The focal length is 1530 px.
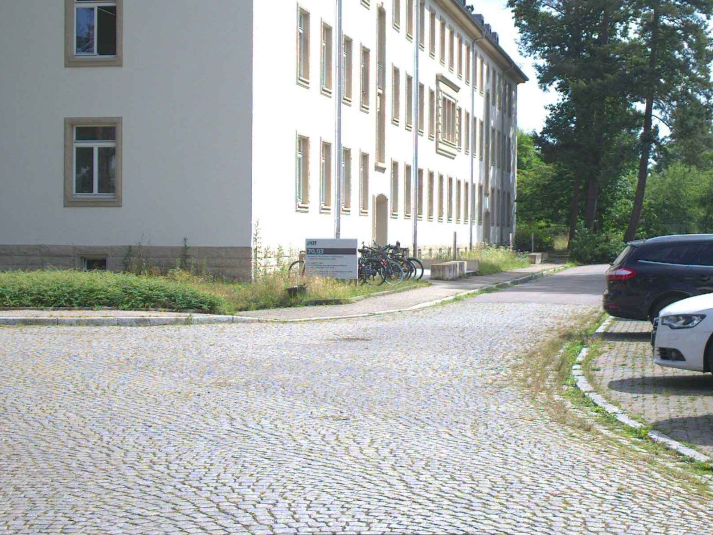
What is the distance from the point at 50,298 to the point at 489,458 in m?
18.6

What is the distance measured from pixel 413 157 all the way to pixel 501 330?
3494 cm

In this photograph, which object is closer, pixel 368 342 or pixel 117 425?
pixel 117 425

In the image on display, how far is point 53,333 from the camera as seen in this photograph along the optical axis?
74.1ft

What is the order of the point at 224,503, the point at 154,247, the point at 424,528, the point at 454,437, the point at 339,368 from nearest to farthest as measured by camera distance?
1. the point at 424,528
2. the point at 224,503
3. the point at 454,437
4. the point at 339,368
5. the point at 154,247

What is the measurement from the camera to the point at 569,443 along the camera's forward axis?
36.9 ft

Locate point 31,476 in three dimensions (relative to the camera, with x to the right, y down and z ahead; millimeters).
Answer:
(-2018, 1289, 9505)

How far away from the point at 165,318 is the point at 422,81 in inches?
1399

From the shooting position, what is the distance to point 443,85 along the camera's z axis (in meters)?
65.5

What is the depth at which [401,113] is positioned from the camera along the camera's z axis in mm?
56284

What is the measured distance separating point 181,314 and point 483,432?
16.5 metres

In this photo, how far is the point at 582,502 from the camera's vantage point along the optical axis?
881 cm

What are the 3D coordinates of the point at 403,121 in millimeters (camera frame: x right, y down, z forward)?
(1732, -5343, 56471)

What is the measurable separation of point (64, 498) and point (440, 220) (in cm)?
5682

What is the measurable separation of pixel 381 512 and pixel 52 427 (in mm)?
4340

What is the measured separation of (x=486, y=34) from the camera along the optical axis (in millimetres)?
78919

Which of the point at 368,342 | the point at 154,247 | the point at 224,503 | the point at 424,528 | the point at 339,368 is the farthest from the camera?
the point at 154,247

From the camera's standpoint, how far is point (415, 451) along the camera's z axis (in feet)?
34.5

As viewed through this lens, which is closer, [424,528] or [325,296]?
[424,528]

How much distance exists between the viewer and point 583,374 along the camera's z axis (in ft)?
55.4

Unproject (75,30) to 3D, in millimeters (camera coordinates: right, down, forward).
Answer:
(-7166, -6001, 38972)

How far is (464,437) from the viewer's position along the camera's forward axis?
37.1 feet

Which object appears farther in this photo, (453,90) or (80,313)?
(453,90)
